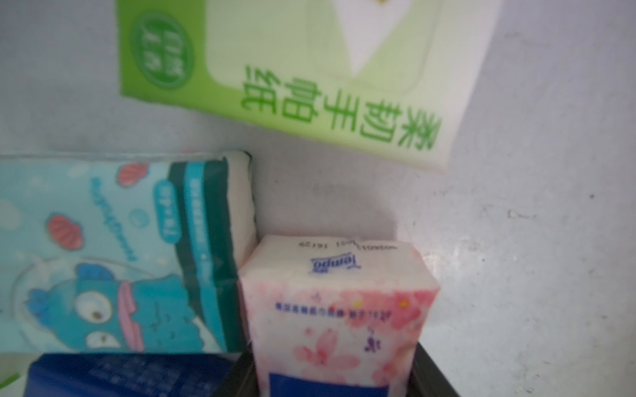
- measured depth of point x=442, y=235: 8.0 centimeters
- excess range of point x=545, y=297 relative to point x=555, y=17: 2.7 centimeters
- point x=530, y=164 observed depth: 7.2 centimeters
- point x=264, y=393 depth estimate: 6.6 centimeters
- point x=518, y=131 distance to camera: 6.9 centimeters
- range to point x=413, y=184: 7.5 centimeters
